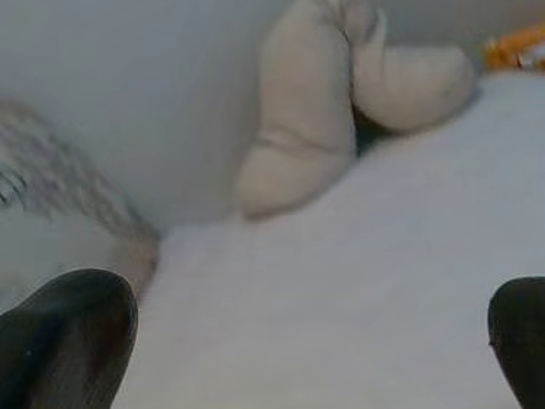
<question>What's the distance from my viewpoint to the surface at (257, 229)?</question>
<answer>1005 millimetres</answer>
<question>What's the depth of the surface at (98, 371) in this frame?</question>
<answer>87 millimetres</answer>
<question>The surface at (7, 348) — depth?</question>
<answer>70 millimetres</answer>
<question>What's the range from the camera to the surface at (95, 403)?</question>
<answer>86 millimetres</answer>
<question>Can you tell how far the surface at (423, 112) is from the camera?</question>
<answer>980 millimetres</answer>
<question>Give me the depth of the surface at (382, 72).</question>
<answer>990 millimetres</answer>
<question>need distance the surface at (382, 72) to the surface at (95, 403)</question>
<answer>959 millimetres</answer>
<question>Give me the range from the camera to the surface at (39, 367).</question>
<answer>68 millimetres</answer>
